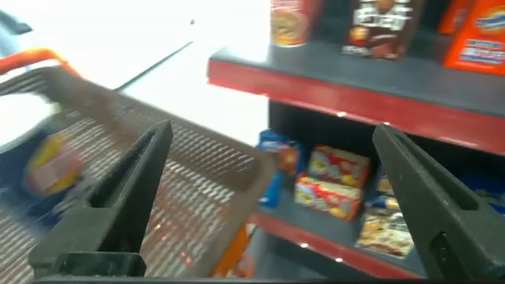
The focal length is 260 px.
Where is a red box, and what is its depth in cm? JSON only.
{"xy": [334, 198], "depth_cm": 63.7}
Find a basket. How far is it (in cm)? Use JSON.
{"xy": [218, 172], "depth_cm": 37.1}
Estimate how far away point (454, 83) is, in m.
0.365
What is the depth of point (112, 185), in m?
0.089
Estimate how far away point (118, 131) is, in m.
0.439
